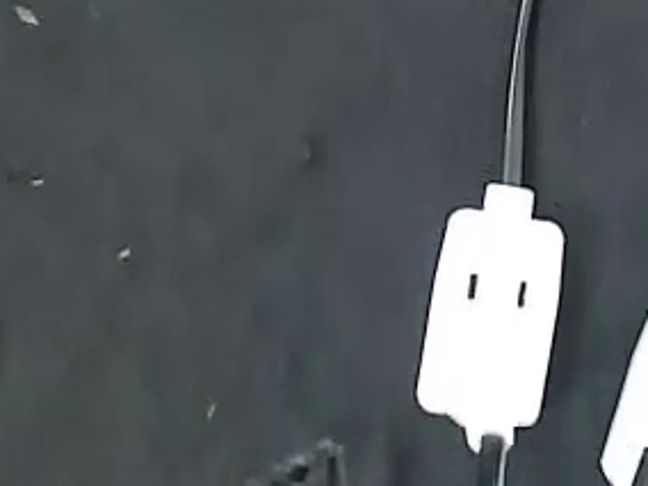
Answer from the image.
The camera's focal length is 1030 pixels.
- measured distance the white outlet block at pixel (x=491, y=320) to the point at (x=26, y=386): 5 inches
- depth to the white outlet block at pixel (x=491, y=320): 10 inches
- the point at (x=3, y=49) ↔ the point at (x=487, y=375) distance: 6 inches
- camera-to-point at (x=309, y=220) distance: 10 inches
